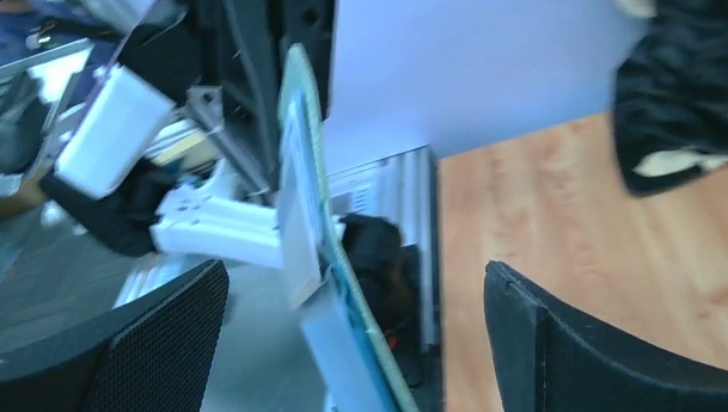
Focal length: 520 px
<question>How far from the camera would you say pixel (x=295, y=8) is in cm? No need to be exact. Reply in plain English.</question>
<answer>I'd estimate 24 cm.</answer>
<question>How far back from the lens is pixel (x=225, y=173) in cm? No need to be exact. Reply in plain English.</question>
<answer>86 cm, roughly.</answer>
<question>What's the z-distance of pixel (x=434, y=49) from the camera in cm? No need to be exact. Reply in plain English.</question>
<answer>Its depth is about 71 cm.</answer>
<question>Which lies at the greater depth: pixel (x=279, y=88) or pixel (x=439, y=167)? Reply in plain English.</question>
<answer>Probably pixel (x=439, y=167).</answer>
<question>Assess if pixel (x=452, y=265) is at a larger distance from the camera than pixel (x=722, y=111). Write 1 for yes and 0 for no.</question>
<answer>1</answer>
